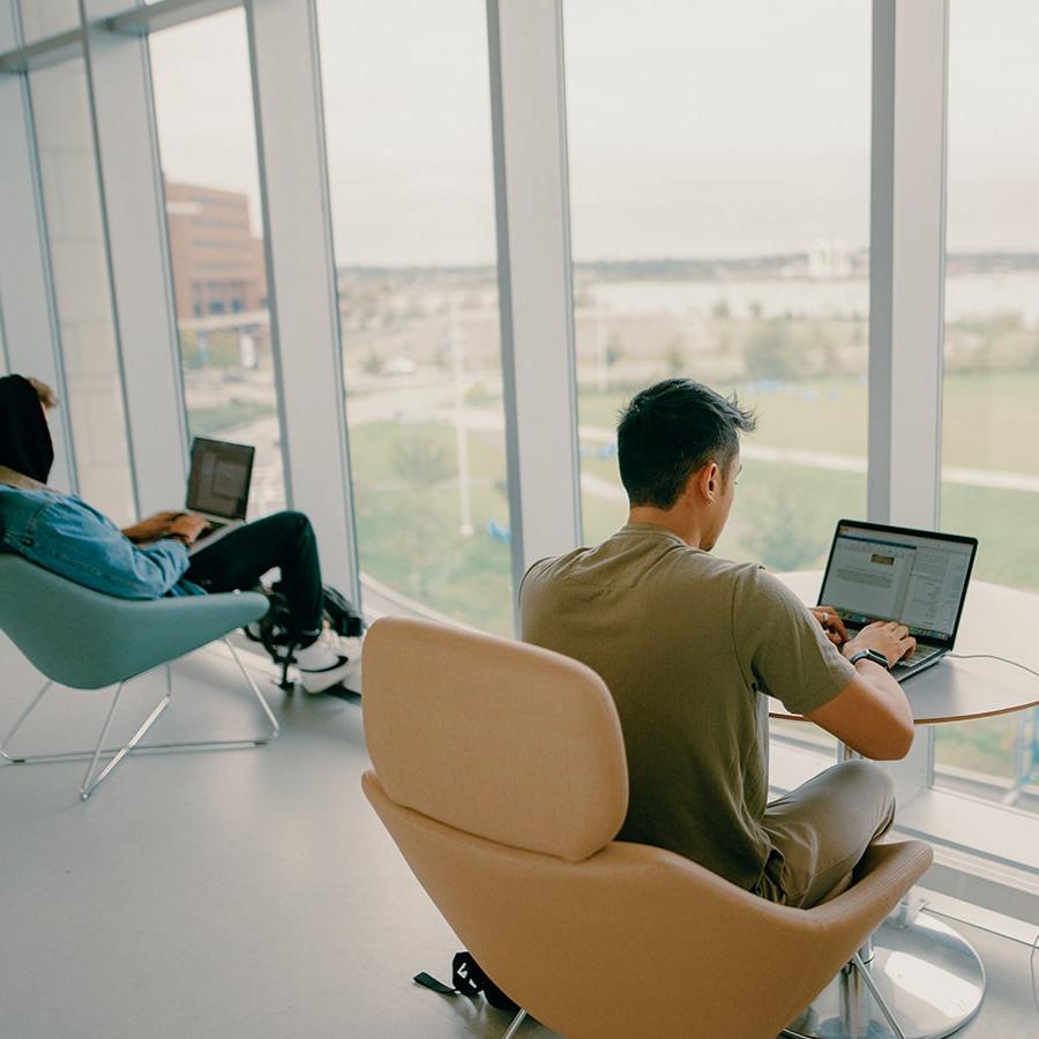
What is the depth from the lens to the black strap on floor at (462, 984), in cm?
253.9
